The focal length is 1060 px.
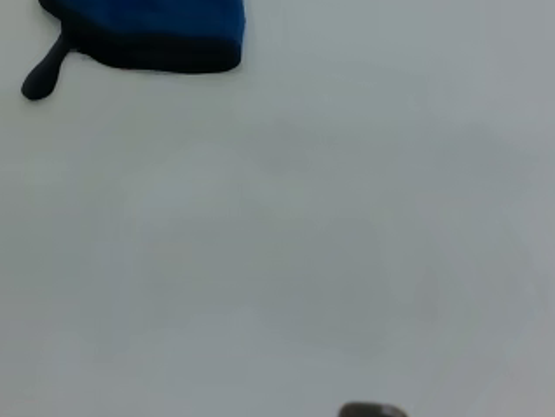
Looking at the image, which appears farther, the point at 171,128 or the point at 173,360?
the point at 171,128

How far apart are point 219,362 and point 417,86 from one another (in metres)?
0.186

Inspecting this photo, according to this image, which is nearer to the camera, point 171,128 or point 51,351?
point 51,351

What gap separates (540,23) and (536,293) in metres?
0.160

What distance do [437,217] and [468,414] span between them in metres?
0.099

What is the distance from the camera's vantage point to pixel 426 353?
50.1 centimetres

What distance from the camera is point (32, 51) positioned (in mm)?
561

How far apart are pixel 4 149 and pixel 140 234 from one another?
0.086 meters

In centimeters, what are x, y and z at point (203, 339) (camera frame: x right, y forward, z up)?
(-3.5, 49.5, -6.1)

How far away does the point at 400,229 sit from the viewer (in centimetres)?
52.9

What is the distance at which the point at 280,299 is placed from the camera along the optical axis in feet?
1.664

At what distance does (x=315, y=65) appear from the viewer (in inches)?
22.42

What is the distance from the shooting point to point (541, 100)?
0.569 metres

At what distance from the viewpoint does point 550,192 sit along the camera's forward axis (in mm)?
544

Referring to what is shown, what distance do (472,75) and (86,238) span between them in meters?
0.222

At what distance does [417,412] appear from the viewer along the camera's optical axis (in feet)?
1.600

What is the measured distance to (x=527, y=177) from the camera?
1.797 feet

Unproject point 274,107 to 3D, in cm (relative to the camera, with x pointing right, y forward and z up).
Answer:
(-0.1, 55.6, 5.3)

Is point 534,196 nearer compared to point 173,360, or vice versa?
point 173,360

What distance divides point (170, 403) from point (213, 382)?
0.022m

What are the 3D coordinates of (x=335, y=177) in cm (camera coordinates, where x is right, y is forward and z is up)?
(2.9, 53.9, 1.6)
